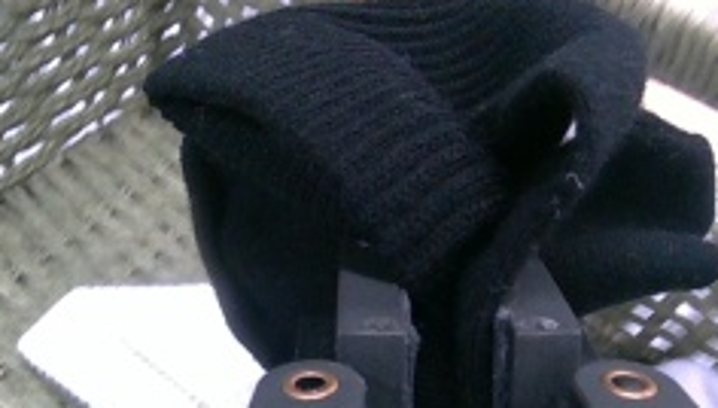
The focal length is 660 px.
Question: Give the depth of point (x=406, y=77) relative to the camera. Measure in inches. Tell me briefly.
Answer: Relative to the camera, point (x=406, y=77) sits at a depth of 4.4 in.

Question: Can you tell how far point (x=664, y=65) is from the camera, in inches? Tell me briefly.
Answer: Along the camera's viewing axis, point (x=664, y=65) is 6.1 in out.

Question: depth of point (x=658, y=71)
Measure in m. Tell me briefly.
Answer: In this image, the depth of point (x=658, y=71) is roughly 0.156 m.

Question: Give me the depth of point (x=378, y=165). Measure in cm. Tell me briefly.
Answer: The camera sees point (x=378, y=165) at a depth of 9.6 cm.

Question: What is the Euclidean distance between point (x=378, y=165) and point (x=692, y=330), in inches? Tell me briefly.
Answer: Measured point to point, point (x=378, y=165) and point (x=692, y=330) are 5.8 in apart.

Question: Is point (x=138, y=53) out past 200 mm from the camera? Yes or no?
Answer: yes

